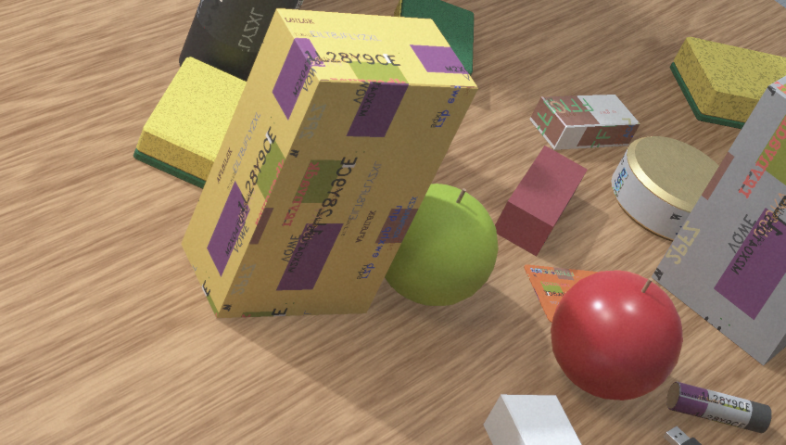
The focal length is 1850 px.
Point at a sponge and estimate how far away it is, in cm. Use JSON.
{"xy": [190, 122], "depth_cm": 115.5}
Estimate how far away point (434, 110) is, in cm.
101.5
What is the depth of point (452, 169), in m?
1.273
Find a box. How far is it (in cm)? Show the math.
Location: (584, 121)
Endpoints: (533, 123), (636, 120)
Span in the image = √((636 - 533)² + (123 - 120)²) = 103 px
True span ≈ 7.9 cm
Distance from the camera = focal length × true span / span in the image = 1850 × 7.9 / 103 = 141.9 cm
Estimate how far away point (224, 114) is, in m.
1.176
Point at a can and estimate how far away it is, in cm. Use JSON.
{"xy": [661, 183], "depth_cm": 129.2}
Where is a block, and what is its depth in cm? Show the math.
Location: (539, 200)
Endpoints: (517, 186), (561, 213)
Span in the image = √((561 - 517)² + (213 - 186)²) = 52 px
True span ≈ 3.5 cm
Distance from the camera = focal length × true span / span in the image = 1850 × 3.5 / 52 = 124.5 cm
